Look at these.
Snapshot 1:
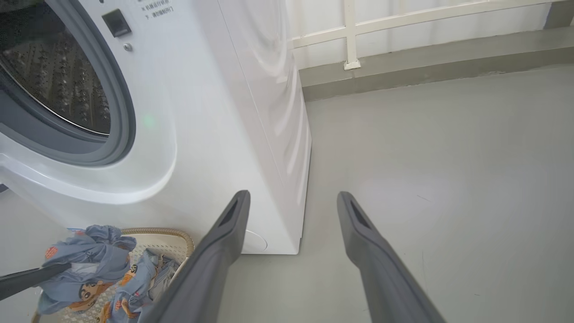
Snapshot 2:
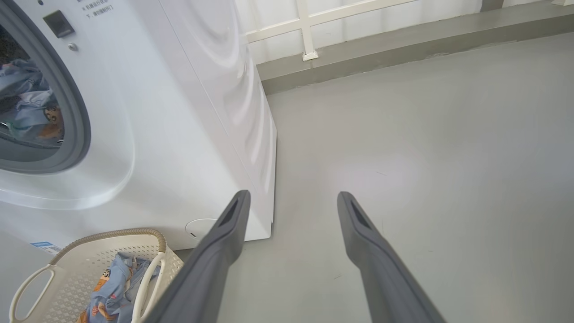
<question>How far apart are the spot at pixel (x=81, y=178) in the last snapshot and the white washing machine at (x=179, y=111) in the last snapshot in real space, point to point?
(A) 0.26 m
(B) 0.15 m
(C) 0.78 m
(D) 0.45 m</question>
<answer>A</answer>
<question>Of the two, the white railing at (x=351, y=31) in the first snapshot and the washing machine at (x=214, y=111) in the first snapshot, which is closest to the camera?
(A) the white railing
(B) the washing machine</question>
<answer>B</answer>
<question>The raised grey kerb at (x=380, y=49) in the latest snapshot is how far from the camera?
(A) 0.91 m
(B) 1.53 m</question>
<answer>A</answer>
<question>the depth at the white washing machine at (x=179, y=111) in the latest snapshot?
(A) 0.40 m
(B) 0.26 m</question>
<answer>B</answer>
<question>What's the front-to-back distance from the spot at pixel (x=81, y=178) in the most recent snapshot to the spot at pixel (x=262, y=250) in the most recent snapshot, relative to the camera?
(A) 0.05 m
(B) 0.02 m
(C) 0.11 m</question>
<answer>C</answer>
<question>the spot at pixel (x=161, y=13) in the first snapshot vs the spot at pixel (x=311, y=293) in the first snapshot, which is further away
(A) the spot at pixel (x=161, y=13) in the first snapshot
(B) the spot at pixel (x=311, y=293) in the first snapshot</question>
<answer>B</answer>
